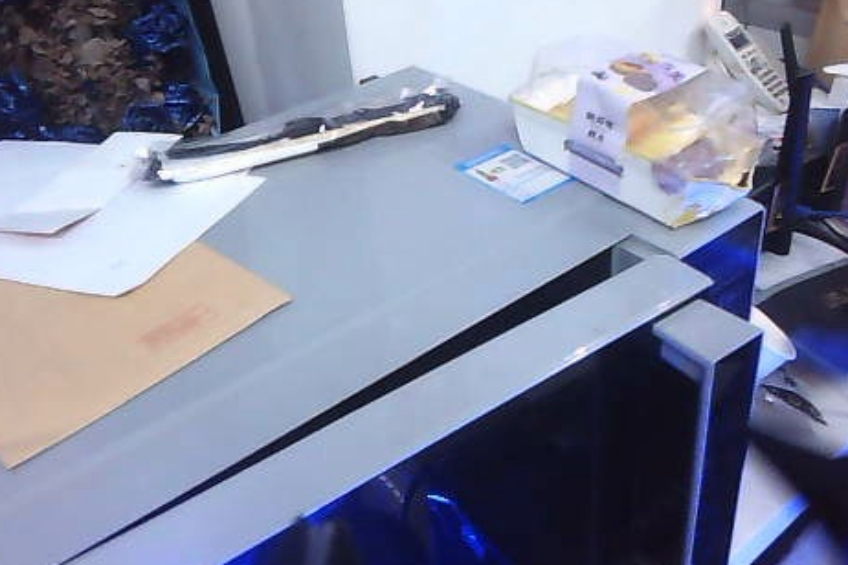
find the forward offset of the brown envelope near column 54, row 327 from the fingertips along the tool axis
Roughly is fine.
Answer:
263 mm
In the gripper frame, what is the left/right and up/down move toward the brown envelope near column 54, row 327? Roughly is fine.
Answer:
left 164 mm, down 176 mm
